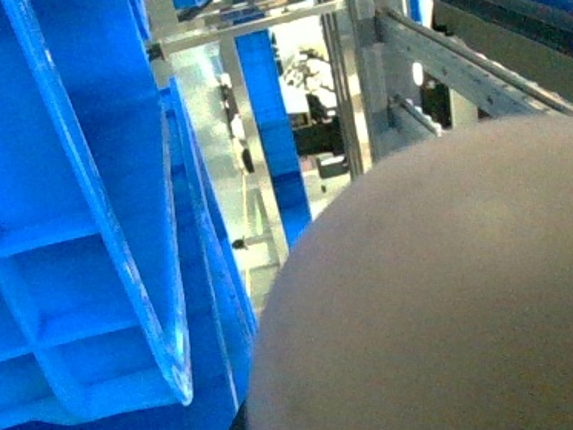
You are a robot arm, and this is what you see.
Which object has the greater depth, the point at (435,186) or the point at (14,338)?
The point at (14,338).
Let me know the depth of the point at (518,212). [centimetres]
Approximately 6.1 cm.
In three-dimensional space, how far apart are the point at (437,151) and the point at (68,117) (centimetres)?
Approximately 9.6 cm.
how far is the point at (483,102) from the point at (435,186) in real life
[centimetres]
Approximately 67.3 cm.
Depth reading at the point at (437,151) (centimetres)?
Approximately 7.2 cm.
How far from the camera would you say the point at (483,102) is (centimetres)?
Approximately 69.7 cm.
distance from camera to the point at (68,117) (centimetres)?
Approximately 14.0 cm.
